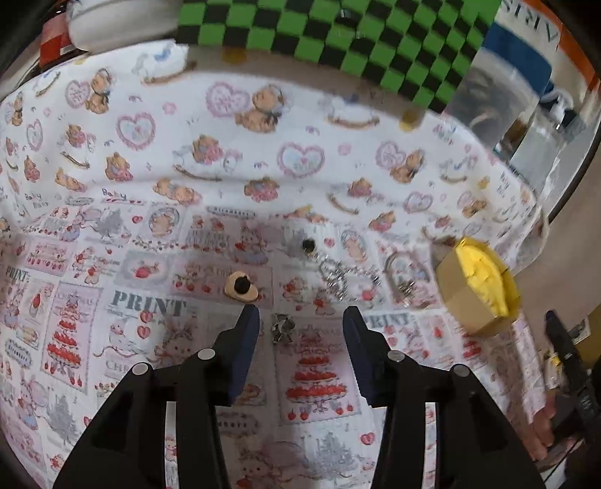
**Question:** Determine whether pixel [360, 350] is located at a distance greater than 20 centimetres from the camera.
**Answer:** No.

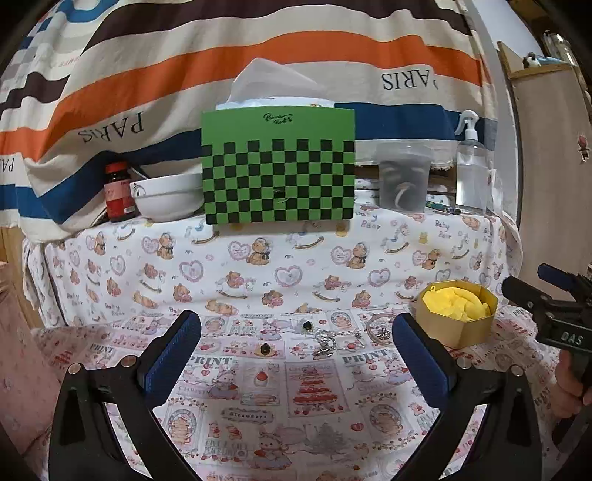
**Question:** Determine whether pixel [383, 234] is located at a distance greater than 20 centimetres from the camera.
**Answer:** Yes.

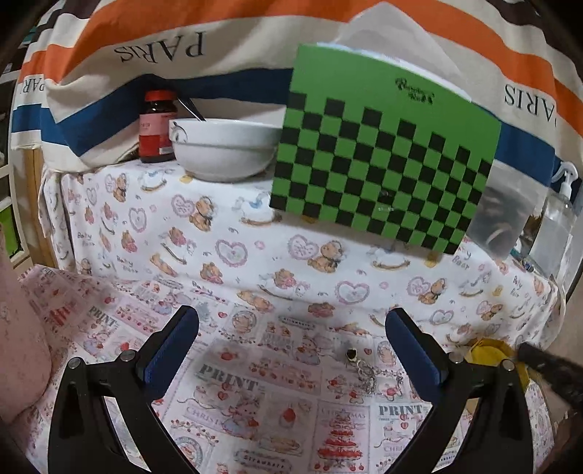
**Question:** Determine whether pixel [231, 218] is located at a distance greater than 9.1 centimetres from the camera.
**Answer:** Yes.

